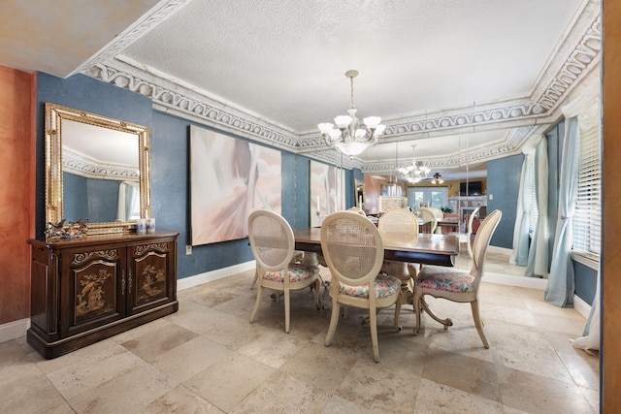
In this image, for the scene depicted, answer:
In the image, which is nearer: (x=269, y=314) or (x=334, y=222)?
(x=334, y=222)

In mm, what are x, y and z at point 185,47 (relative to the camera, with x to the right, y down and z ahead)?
(-1118, -1427, 2223)

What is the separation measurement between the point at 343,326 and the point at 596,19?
2.88m

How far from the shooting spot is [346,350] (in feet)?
5.99

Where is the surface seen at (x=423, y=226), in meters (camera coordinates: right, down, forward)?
(1.75, 0.30, 3.84)

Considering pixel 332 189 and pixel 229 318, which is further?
pixel 332 189

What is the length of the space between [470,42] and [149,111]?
319cm

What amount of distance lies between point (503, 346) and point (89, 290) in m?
3.19

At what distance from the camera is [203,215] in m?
3.36

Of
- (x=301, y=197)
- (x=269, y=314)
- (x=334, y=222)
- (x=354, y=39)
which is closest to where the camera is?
(x=334, y=222)

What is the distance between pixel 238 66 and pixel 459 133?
3046mm

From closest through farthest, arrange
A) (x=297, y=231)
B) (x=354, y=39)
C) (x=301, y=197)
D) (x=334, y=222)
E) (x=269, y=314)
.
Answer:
(x=334, y=222)
(x=354, y=39)
(x=269, y=314)
(x=297, y=231)
(x=301, y=197)

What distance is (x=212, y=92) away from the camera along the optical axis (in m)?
3.16

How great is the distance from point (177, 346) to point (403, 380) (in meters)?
1.62

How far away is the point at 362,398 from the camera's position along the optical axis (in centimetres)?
136

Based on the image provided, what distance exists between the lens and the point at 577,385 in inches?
57.5

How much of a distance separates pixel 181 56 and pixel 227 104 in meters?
1.04

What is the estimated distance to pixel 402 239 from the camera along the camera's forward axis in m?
2.29

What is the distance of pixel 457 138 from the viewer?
383cm

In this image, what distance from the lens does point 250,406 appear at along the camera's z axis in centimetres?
131

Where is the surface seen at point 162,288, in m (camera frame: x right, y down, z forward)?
(-1.43, 0.79, 2.40)

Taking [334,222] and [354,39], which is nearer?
[334,222]

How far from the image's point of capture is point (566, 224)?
2.70 meters
